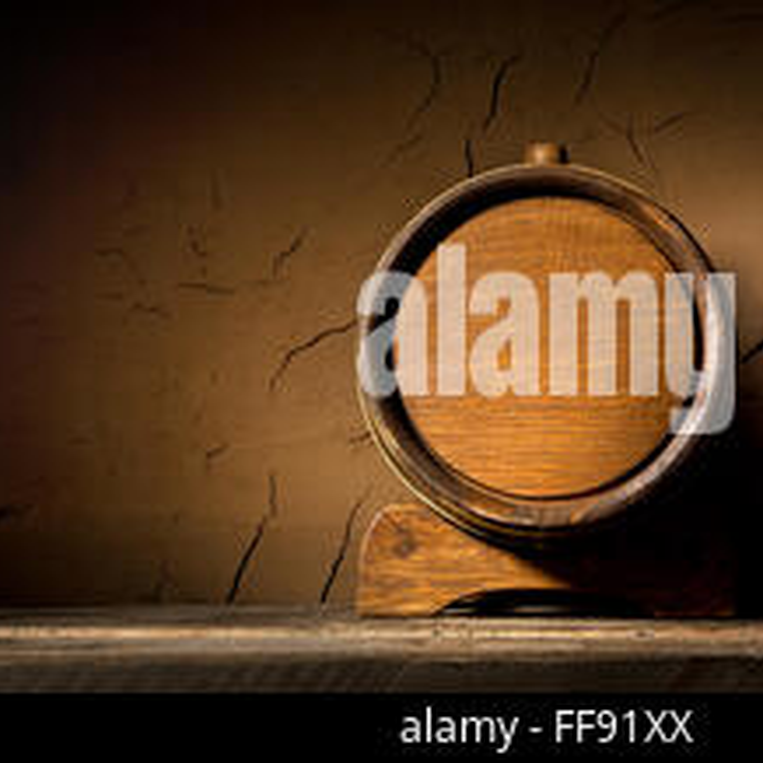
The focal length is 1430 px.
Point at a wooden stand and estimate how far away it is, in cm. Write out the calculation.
Pixel: (537, 579)
Endpoints: (362, 565), (733, 579)
Apparent size = sqrt((733 - 362)^2 + (579 - 565)^2) = 371 px
Real size: about 21.1 cm
Depth = focal length * real size / apparent size = 1430 * 21.1 / 371 = 81.3 cm
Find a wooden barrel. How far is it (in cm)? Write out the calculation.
Pixel: (544, 432)
Endpoints: (523, 544), (565, 155)
Apparent size = sqrt((565 - 523)^2 + (544 - 155)^2) = 391 px
Real size: about 21.9 cm
Depth = focal length * real size / apparent size = 1430 * 21.9 / 391 = 80.1 cm
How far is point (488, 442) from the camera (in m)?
0.801
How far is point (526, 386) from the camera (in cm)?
80.7
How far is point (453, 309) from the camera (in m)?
0.811
